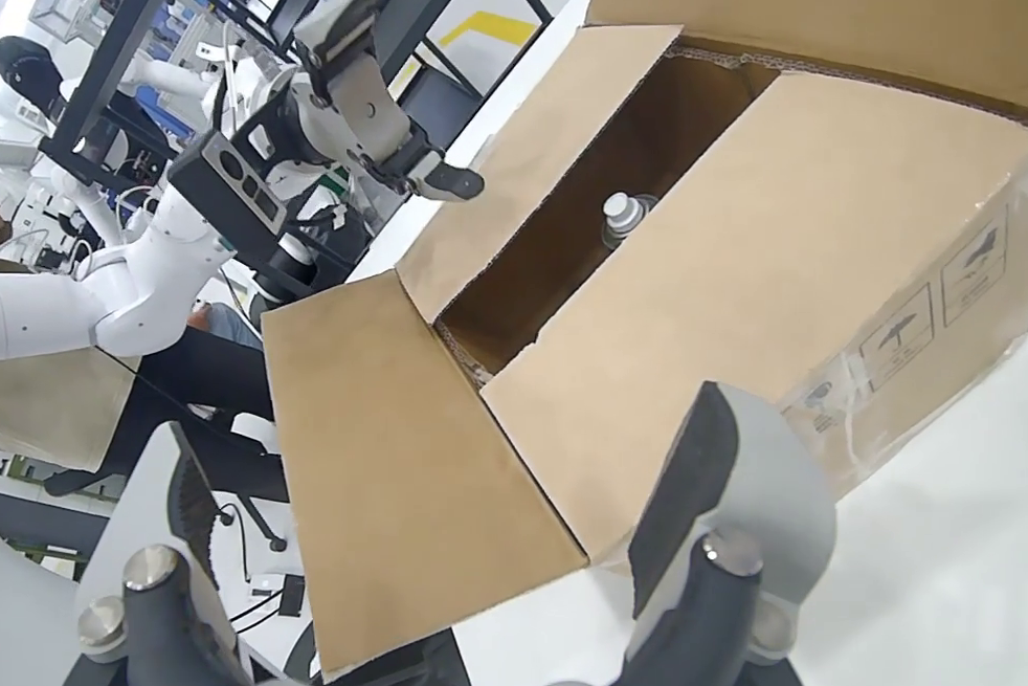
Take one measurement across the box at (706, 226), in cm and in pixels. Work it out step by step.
Physical span ≈ 32.4 cm
Endpoints: (532, 93), (942, 407)
Span in pixels = sqrt((942 - 532)^2 + (407 - 93)^2) = 516 px
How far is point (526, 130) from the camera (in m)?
0.36
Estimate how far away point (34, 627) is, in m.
0.40
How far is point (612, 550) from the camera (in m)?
0.21
